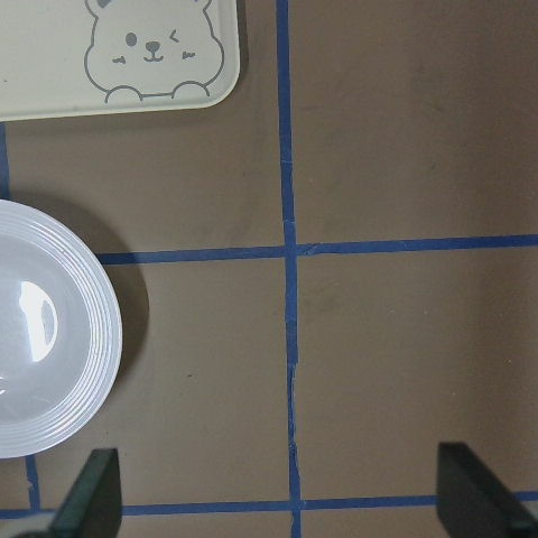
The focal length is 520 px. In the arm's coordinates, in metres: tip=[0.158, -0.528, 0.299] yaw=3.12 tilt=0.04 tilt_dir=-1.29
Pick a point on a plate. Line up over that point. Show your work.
Plate: at (100, 325)
Going straight down, the gripper lands at: (255, 310)
Gap right in the image ≈ -0.131 m
Gap up in the image ≈ -0.007 m
Image right, in the arm's axes = (cos(yaw), sin(yaw)) = (cos(3.12), sin(3.12)) = (-1.000, 0.022)
Image up, in the arm's axes = (-sin(yaw), cos(yaw)) = (-0.022, -1.000)
Move = gap right · image right + gap up · image up = -0.131 · (-1.000, 0.022) + (-0.007) · (-0.022, -1.000) = (0.131, 0.004) m
Goal = tip + move = (0.158, -0.528) + (0.131, 0.004) = (0.289, -0.524) m
Distance to move = √(0.131² + 0.004²) = 0.131 m
Already lined up (within 0.02 m)? 0.131 ≥ 0.02, so no
